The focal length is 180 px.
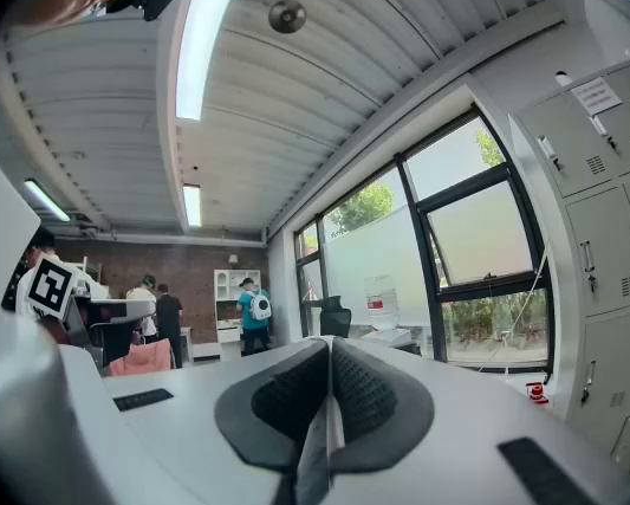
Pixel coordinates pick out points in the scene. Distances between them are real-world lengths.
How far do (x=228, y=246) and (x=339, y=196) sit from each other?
10.464ft

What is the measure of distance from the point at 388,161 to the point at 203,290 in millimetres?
4599

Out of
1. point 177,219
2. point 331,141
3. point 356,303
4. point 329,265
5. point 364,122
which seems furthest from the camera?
point 177,219

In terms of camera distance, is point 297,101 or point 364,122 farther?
point 364,122

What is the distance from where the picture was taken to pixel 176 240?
3774 mm

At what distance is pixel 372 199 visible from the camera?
2.322m

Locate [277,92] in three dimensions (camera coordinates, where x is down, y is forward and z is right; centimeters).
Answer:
(-154.7, 138.5, -39.4)

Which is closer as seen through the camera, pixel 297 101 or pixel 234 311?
pixel 297 101

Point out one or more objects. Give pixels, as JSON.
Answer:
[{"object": "cloth", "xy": [319, 444]}]

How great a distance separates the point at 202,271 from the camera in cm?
402.9

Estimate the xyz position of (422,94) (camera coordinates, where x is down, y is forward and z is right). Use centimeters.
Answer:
(-149.6, 116.6, 98.1)

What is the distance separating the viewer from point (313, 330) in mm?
3772

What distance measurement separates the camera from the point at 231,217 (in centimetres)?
382.2

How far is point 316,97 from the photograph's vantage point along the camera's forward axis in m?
1.473

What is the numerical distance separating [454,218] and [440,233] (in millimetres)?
212

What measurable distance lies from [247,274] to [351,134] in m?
3.858

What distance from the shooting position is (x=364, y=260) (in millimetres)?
2433

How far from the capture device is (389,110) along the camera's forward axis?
1.472 m
